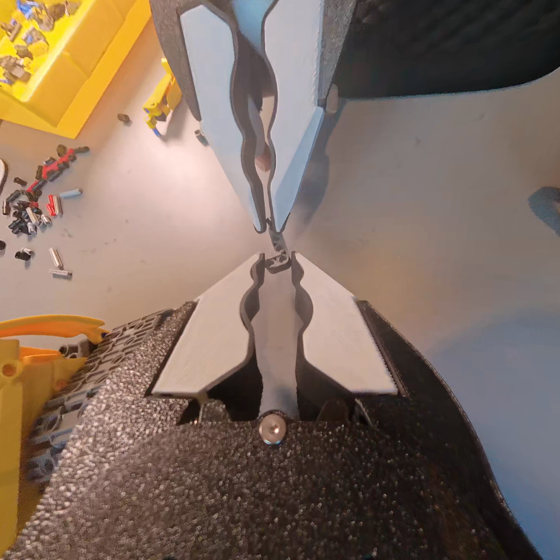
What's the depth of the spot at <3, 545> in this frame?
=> ~7.6 centimeters
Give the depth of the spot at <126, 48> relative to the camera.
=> ~26.8 centimeters
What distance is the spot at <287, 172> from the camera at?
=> ~12.0 centimeters
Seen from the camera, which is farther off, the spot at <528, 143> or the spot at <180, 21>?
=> the spot at <528, 143>
